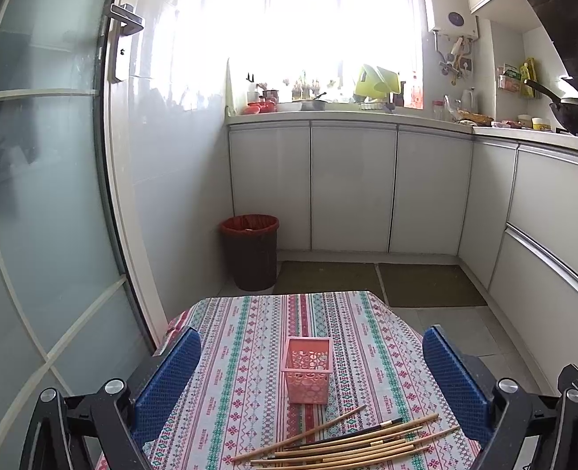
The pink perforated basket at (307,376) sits 37.0 centimetres from the camera.
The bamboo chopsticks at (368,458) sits 28.5 centimetres from the camera.
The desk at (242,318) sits 63.5 centimetres from the camera.
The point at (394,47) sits 143.7 centimetres from the camera.
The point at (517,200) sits 73.0 centimetres from the camera.
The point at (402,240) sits 129.8 centimetres from the camera.
